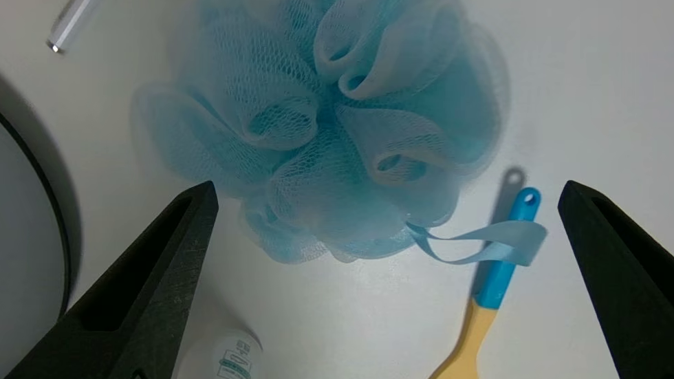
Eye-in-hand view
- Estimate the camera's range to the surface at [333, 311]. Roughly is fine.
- 27 centimetres
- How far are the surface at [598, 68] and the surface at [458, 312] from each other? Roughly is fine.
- 17 centimetres
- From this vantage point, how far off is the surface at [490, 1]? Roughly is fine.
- 25 centimetres
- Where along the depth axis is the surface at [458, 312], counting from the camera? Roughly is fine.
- 28 centimetres
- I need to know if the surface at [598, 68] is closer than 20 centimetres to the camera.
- nope
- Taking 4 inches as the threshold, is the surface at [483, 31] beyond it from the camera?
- yep
